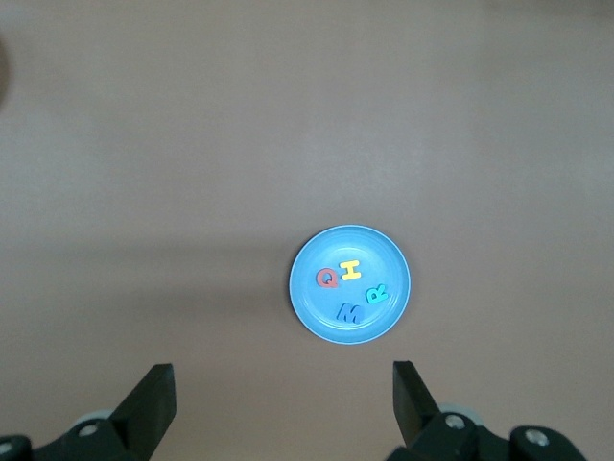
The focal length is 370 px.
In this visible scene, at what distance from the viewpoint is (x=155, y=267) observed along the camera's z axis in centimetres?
61.1

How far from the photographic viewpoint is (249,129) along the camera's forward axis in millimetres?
599

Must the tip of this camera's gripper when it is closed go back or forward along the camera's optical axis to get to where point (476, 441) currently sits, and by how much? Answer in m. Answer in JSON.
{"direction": "back", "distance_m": 0.066}

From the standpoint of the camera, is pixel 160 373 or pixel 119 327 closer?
pixel 160 373

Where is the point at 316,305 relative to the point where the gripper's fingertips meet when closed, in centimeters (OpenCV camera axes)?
(2.3, 6.4, 45.7)

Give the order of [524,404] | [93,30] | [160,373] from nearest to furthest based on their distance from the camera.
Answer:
[160,373] < [93,30] < [524,404]

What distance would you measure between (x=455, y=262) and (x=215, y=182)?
16.63 inches

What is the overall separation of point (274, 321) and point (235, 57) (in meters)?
0.435

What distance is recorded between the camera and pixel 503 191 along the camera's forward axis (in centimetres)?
62.1

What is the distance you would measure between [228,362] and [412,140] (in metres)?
0.482

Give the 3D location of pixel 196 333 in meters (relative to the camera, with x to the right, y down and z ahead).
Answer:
(-0.190, 0.171, 0.623)

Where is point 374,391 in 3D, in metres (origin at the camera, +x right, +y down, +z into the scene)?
(0.114, 0.277, 0.643)

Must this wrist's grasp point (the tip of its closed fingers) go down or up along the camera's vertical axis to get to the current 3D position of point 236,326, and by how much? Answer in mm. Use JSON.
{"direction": "down", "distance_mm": 98}

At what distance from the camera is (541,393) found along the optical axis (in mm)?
654

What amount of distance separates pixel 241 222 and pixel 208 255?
3.06 inches

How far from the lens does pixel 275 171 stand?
1.990 ft

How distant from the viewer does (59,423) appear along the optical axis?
627 millimetres

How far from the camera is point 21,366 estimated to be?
0.617m

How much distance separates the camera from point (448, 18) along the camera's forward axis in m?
0.596

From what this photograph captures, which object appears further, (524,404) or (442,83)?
(524,404)

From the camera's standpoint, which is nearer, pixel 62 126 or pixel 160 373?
pixel 160 373

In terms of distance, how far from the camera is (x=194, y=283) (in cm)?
61.6

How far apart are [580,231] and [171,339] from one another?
2.368 ft

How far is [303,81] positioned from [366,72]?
0.102 m

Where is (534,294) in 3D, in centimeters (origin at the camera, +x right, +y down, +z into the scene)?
(39.1, 10.8, 63.8)

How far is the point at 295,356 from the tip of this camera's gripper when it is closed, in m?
0.494

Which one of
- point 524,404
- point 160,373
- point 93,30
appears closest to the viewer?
point 160,373
